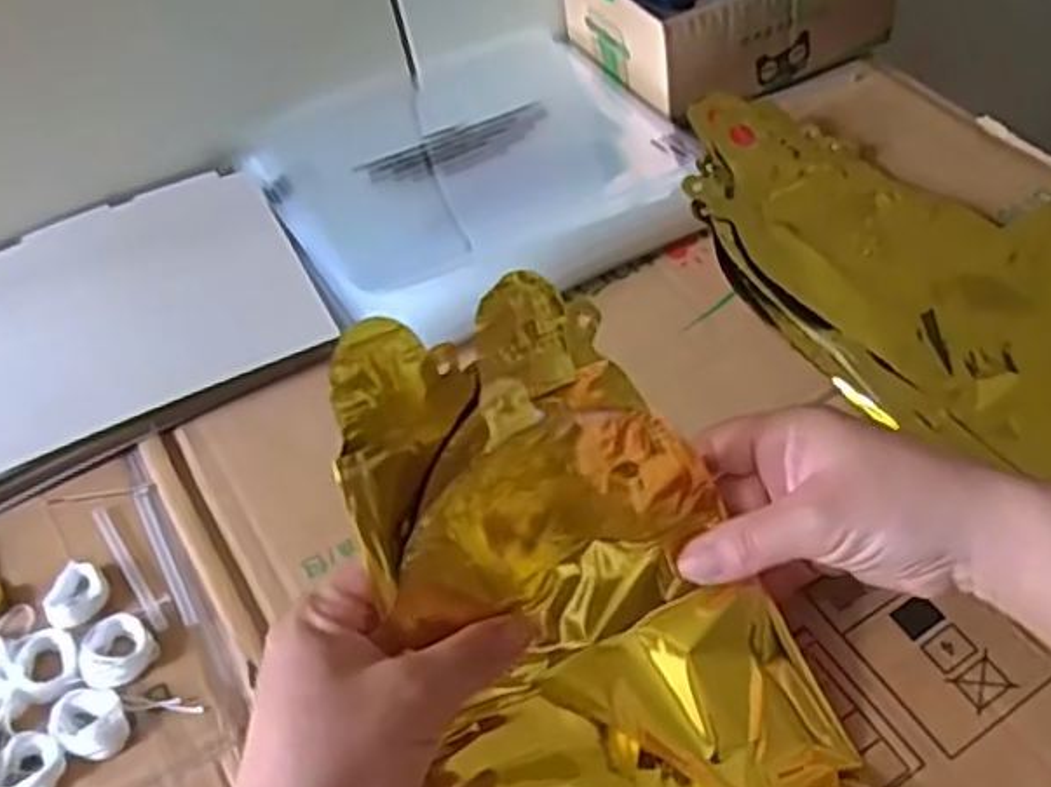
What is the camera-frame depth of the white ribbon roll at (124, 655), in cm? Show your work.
Edges: (78, 652), (159, 652)
True size parallel to the image plane ~ 3.4 cm
Size in pixels = 159 - 78 = 81 px
Focal length ~ 980 px
Distance from the camera = focal length * true size / size in pixels = 980 * 3.4 / 81 = 41.1 cm
